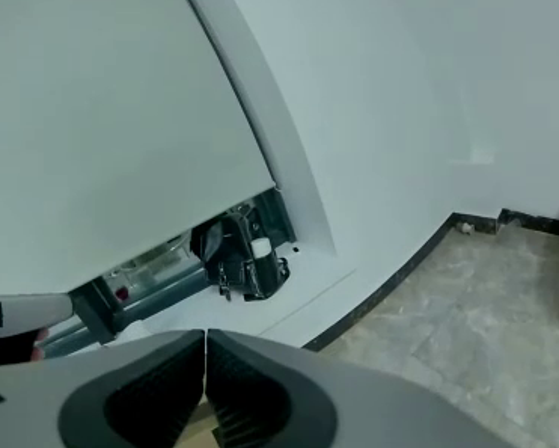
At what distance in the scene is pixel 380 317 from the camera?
98.2 centimetres

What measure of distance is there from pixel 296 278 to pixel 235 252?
0.233 meters

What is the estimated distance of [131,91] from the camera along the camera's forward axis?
0.563m

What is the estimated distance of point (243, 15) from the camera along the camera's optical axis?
53.0 cm

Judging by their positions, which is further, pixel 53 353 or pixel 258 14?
pixel 53 353

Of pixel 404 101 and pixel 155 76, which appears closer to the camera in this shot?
pixel 155 76

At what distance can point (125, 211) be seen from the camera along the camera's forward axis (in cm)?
61.3

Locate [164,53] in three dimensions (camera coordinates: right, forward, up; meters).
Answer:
(-0.351, 0.596, 0.589)

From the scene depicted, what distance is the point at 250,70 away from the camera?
2.146ft

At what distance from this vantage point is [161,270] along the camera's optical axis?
1.022 m

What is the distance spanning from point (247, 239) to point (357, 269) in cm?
46.8

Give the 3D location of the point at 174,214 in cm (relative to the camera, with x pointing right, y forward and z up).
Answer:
(-34.6, 69.7, 3.1)

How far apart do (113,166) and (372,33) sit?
3.652 feet

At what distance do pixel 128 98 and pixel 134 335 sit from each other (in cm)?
78.0

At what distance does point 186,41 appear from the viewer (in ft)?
2.052

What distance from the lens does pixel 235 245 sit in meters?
0.752

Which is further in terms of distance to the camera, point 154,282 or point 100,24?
point 154,282

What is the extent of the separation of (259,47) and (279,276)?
0.711 m

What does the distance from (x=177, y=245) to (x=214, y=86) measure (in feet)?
2.474

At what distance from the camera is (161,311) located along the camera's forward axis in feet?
2.673

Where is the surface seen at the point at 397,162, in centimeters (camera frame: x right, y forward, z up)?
(48.7, 92.2, 24.5)
